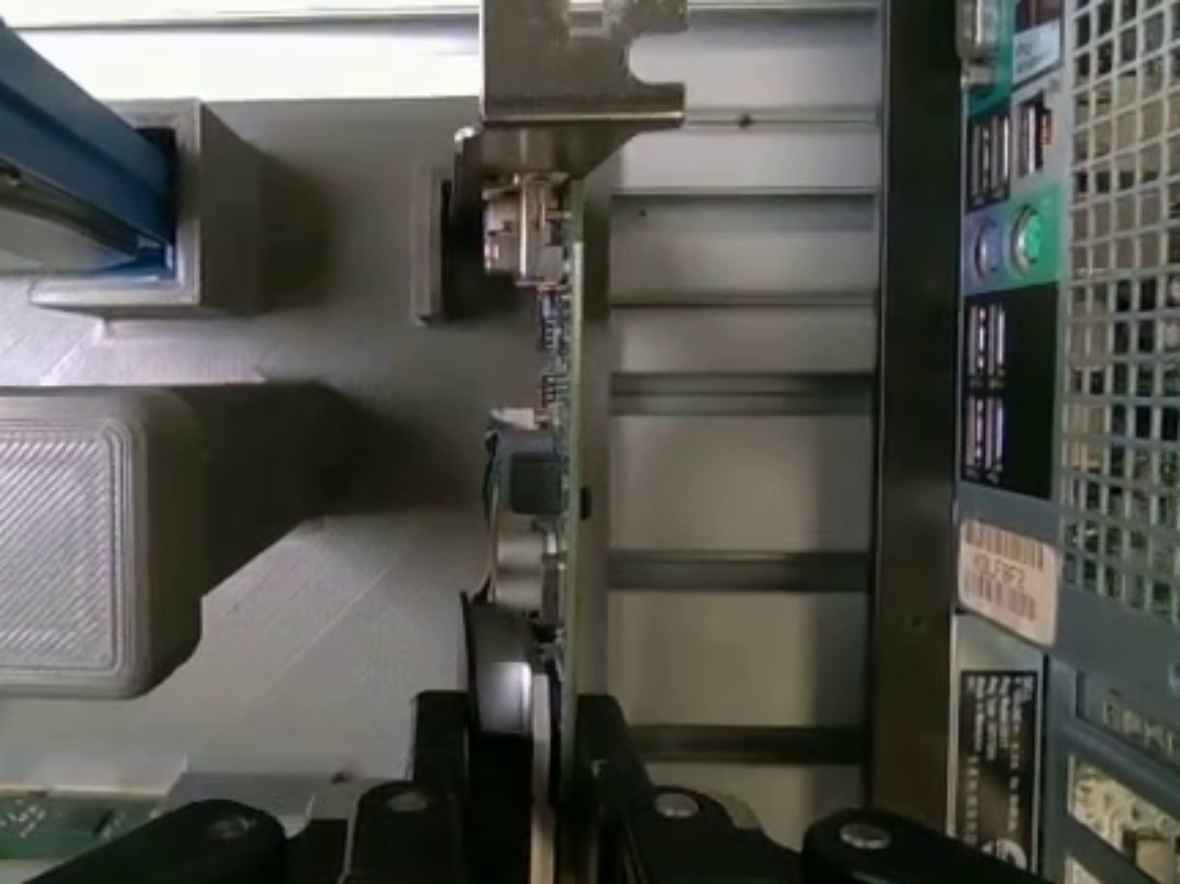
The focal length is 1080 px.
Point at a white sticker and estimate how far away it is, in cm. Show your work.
Location: (1011, 573)
Endpoints: (1005, 626), (1011, 533)
Size in the image = √((1011 − 1005)² + (626 − 533)²) = 93 px
Real size ≈ 1.7 cm
Depth = focal length × real size / size in the image = 1080 × 1.7 / 93 = 19.7 cm
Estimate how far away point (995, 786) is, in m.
0.221
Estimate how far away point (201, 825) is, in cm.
10.4
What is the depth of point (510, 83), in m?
0.122
